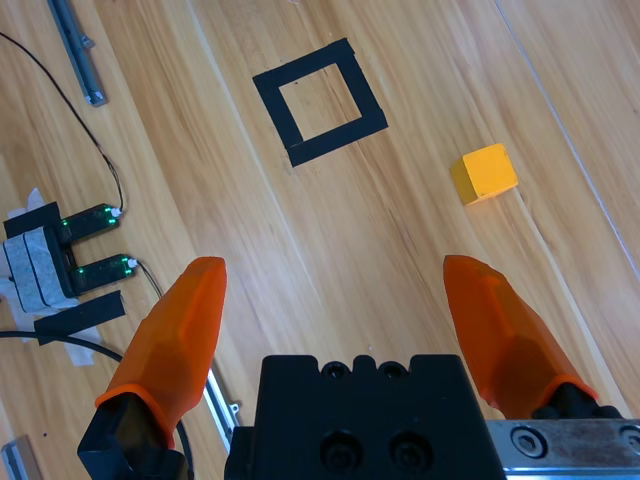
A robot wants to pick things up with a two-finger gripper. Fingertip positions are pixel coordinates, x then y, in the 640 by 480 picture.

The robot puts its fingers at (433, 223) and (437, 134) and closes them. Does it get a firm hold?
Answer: No

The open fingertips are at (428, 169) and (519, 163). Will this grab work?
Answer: Yes

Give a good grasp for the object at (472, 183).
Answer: [[458, 152], [500, 203]]

